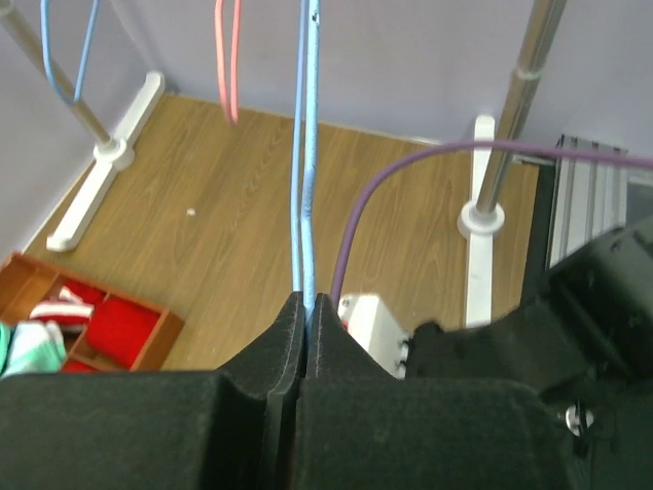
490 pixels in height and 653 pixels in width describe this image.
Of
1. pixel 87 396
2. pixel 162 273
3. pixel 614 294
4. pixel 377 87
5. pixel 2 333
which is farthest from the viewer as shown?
pixel 377 87

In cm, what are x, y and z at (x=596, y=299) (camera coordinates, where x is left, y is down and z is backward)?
(-14.6, 2.9, -21.3)

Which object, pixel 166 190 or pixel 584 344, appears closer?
pixel 584 344

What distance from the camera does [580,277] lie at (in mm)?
220

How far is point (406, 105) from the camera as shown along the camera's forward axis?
648 mm

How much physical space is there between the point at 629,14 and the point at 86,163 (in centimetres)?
79.0

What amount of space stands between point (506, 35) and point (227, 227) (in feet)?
1.49

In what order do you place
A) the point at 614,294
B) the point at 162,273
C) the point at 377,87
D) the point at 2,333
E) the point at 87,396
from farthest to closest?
1. the point at 377,87
2. the point at 162,273
3. the point at 2,333
4. the point at 614,294
5. the point at 87,396

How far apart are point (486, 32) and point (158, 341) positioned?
1.853ft

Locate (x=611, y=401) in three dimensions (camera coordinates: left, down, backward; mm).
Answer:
(-316, 174, -437)

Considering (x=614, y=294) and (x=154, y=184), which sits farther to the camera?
(x=154, y=184)

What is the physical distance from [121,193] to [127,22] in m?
0.30

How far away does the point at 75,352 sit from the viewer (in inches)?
18.79

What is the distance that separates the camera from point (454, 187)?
59.5 cm

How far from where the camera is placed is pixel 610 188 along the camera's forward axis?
0.57 meters

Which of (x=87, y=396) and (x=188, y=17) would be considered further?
(x=188, y=17)

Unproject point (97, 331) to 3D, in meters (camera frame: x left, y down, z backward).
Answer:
(0.277, 0.104, -0.483)

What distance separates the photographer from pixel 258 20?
600 millimetres

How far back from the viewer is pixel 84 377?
0.03 m

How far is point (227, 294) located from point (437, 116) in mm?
428

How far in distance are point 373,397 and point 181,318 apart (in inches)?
20.94

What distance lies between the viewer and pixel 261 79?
699mm

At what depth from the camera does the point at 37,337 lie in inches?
17.87
